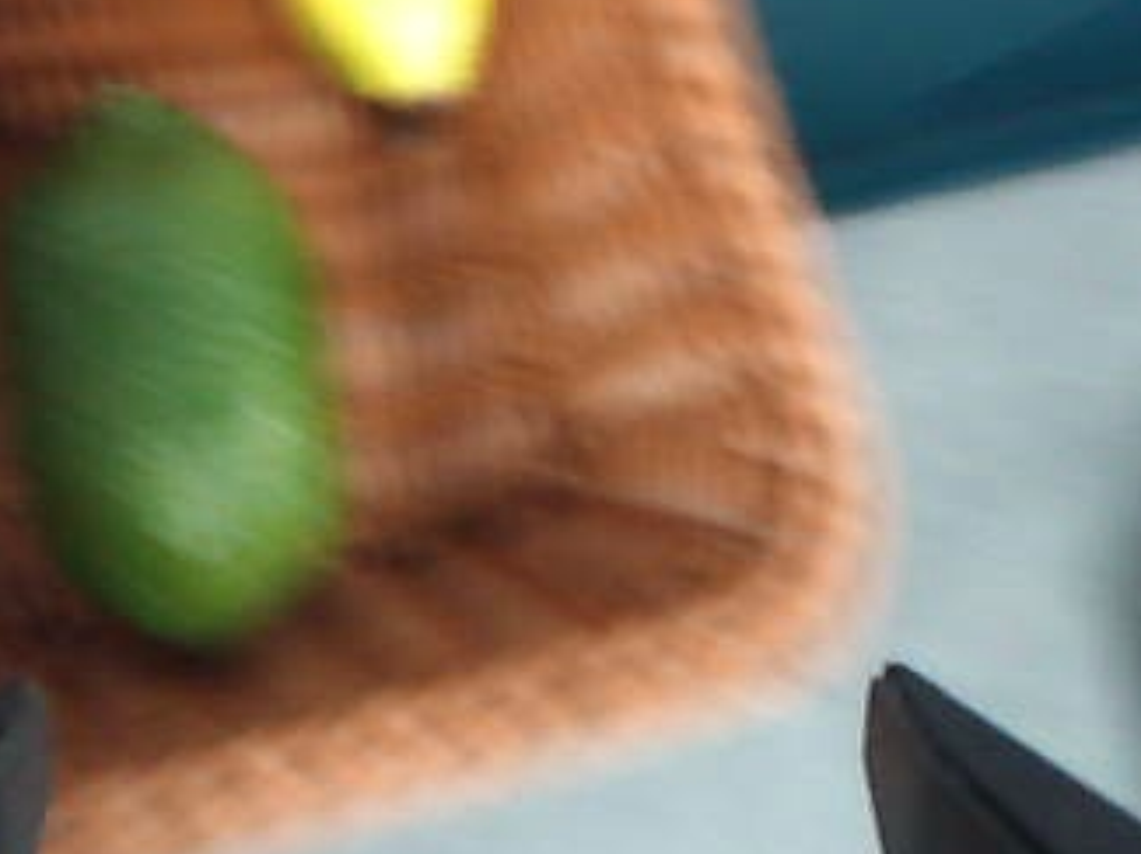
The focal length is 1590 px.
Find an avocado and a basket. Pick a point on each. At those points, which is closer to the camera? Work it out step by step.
Avocado: at (166, 372), depth ≈ 23.1 cm
Basket: at (722, 551), depth ≈ 25.7 cm
Comparison: 23.1 < 25.7
Closer: avocado
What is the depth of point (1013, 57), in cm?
34.7
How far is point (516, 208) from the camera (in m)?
0.301
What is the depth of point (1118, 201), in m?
0.346
